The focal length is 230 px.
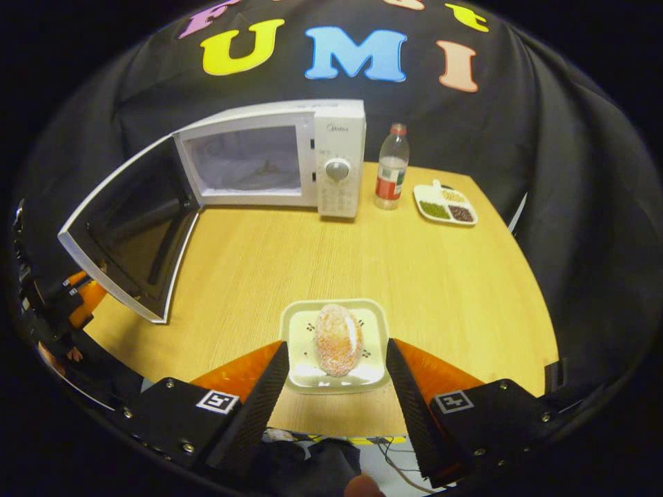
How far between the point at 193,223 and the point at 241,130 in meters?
0.260

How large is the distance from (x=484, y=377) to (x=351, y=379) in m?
0.202

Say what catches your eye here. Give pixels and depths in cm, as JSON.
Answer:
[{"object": "crumb-coated bun", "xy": [338, 338], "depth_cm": 21.4}, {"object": "light wooden table", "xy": [434, 276], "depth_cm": 35.0}, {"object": "open microwave", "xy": [282, 162], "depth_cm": 46.7}, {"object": "bottle", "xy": [390, 168], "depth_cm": 40.9}, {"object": "pale plate", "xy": [335, 376], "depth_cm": 21.5}, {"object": "divided snack tray", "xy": [445, 205], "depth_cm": 47.7}]

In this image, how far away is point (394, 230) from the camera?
0.436 meters

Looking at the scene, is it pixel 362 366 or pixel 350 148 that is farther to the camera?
pixel 350 148

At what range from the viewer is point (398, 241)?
0.414 metres

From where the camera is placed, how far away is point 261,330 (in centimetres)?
28.6

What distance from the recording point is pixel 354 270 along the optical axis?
365mm

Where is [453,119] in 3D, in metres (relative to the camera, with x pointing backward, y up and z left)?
(-0.535, 0.497, -0.403)

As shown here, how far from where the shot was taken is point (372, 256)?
0.387 metres

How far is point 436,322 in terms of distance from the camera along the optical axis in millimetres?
289

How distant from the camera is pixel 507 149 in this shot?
535 millimetres

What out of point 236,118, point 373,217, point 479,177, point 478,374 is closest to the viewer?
point 478,374

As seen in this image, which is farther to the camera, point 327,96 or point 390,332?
point 327,96

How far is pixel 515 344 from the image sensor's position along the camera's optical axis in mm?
238

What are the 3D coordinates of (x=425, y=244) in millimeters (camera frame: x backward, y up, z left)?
(-406, 11, -184)

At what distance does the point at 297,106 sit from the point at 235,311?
430 millimetres

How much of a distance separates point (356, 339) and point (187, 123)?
95.6 cm
